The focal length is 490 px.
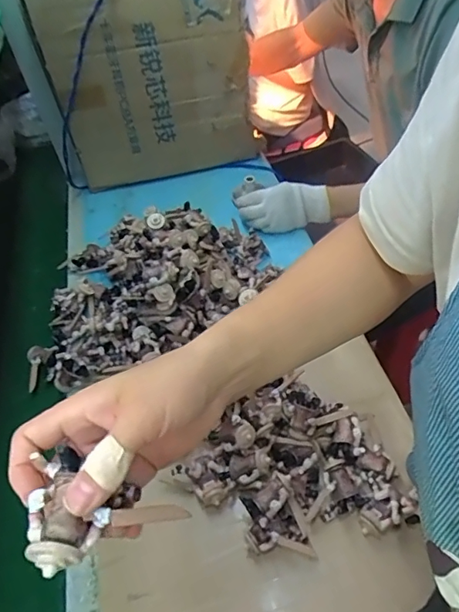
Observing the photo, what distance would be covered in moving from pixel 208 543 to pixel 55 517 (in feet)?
1.159

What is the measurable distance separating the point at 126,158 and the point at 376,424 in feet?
2.458

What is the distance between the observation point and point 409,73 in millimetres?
826

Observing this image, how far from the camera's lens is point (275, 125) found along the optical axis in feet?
5.196

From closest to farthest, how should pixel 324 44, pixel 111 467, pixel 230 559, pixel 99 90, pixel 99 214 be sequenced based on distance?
pixel 111 467 → pixel 230 559 → pixel 99 90 → pixel 99 214 → pixel 324 44

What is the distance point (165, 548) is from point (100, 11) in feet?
2.804

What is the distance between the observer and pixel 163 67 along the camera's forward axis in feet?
3.135

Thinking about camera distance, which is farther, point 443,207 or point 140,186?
point 140,186

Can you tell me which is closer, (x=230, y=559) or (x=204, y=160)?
(x=230, y=559)

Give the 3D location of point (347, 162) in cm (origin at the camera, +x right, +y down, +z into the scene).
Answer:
(39.8, -48.3, 164.0)

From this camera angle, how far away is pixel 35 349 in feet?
2.540

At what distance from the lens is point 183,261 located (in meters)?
0.710

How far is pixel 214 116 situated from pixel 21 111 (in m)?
0.483

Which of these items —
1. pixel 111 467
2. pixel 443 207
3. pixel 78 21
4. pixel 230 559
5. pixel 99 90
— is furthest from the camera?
pixel 99 90

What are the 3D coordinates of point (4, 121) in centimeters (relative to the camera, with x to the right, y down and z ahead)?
(-53.0, -43.5, 119.5)

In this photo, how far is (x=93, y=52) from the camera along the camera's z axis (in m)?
0.898

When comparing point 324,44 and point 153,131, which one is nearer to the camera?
point 153,131

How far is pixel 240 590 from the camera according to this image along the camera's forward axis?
52.5cm

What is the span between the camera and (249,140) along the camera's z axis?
42.92 inches

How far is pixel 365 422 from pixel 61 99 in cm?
77.8

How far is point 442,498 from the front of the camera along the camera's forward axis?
1.061ft

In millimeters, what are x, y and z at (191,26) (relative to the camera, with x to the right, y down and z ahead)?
(-71, -528, 938)

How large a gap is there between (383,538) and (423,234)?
37.0 cm
